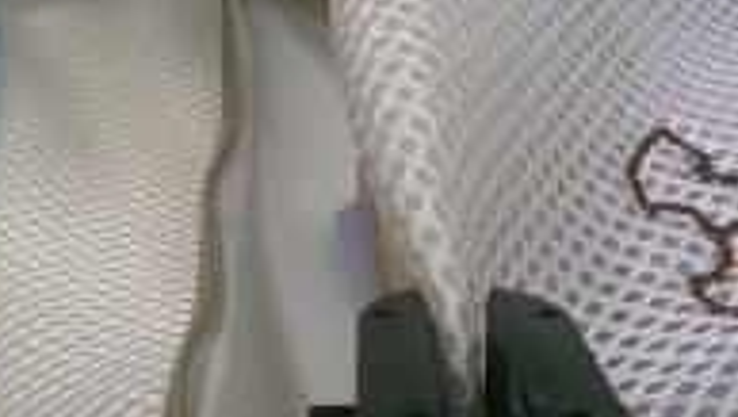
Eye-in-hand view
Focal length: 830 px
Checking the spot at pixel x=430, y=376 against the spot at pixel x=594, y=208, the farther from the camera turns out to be the spot at pixel x=594, y=208.
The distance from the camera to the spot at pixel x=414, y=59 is 0.133 m.
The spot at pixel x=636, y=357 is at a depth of 0.162 m.
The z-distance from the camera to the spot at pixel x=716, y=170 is 0.196 m.
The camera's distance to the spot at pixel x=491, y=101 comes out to 0.161 m.
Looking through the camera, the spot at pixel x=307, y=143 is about 0.226 m away.
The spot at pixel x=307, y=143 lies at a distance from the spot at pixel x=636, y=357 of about 0.106 m.
